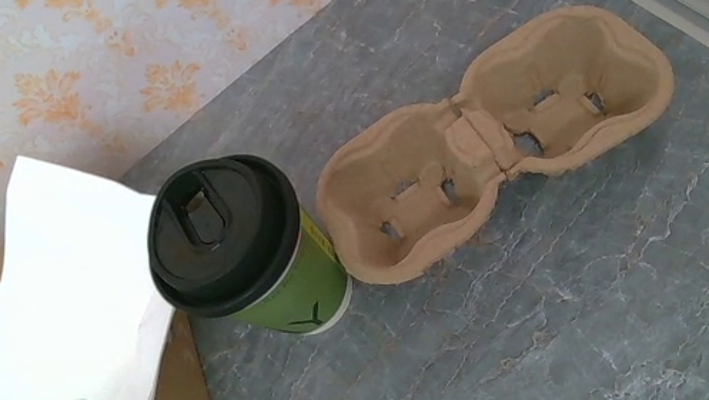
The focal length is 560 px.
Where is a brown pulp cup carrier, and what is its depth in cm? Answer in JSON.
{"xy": [575, 80], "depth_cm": 36.2}
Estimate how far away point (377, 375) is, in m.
0.343
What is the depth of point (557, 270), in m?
0.325
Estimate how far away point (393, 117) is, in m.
0.357
